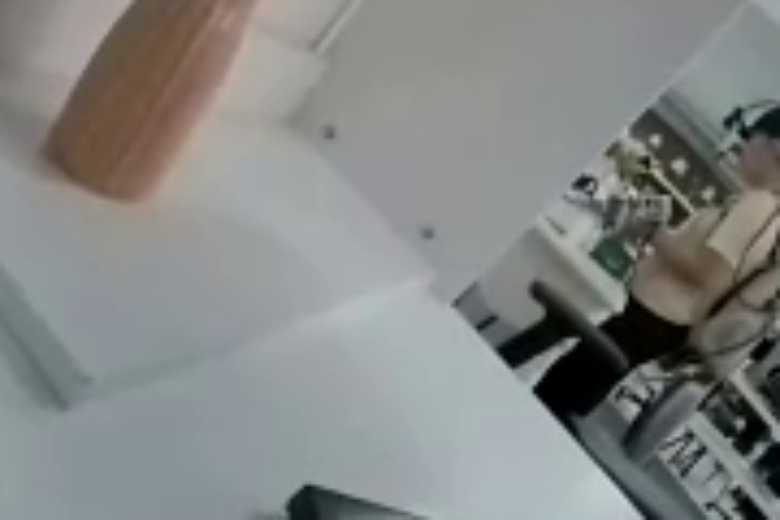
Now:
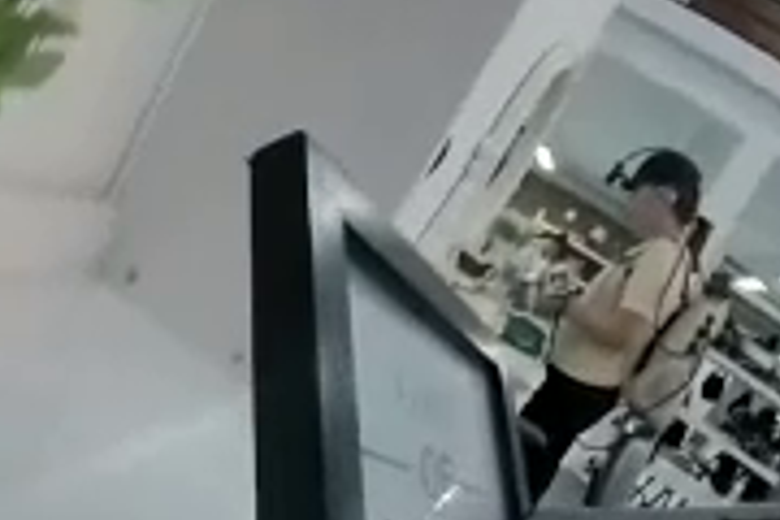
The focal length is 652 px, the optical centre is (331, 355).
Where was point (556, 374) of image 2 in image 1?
[635, 303]
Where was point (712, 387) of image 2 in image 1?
[762, 349]
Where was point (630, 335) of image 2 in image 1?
[710, 277]
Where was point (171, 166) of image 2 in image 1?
[390, 36]
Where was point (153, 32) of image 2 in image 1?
out of view
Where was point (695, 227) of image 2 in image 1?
out of view
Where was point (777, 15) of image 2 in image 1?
out of view
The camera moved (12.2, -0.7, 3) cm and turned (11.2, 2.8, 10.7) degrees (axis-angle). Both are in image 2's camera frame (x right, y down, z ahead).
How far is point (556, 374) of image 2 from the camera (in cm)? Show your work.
In image 1: (635, 303)
Lens distortion: too large to triangulate
Depth by eye ≈ 187.4 cm
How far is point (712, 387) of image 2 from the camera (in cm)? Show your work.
In image 1: (762, 349)
Lens distortion: too large to triangulate
Depth by eye ≈ 366.2 cm
